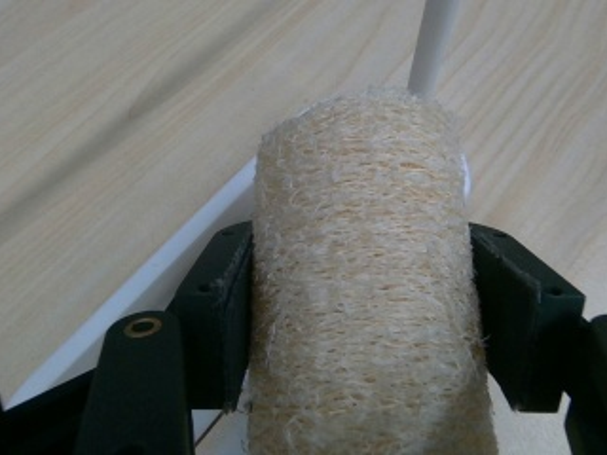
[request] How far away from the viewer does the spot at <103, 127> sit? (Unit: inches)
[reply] 6.4
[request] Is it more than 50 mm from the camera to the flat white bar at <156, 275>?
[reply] Yes
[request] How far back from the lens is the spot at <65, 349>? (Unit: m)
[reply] 0.115
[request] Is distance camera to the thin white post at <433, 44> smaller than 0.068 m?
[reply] No
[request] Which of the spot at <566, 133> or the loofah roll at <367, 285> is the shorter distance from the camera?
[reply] loofah roll at <367, 285>
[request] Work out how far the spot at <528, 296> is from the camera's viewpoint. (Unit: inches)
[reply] 2.6
